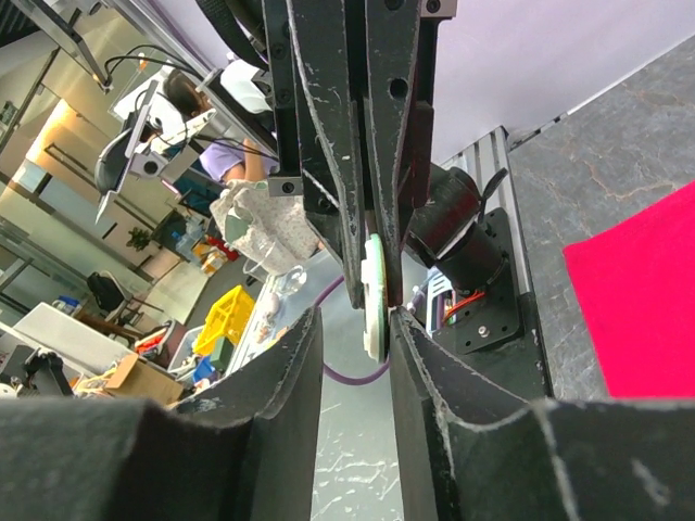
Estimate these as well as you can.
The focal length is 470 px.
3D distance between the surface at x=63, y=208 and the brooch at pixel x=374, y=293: 5.73 metres
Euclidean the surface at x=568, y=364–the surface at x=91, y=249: 5.63 metres
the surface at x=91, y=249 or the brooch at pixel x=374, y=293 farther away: the surface at x=91, y=249
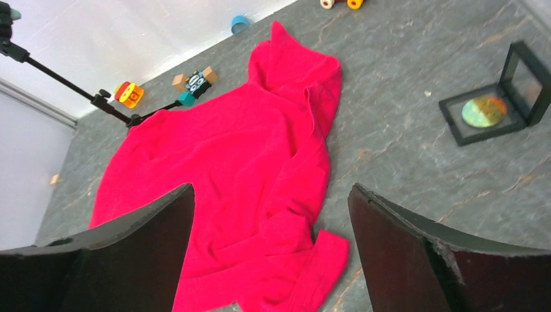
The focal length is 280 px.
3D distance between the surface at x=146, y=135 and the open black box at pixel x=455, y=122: 0.58 metres
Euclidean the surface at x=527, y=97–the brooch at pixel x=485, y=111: 0.05 metres
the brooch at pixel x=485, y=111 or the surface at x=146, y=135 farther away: the surface at x=146, y=135
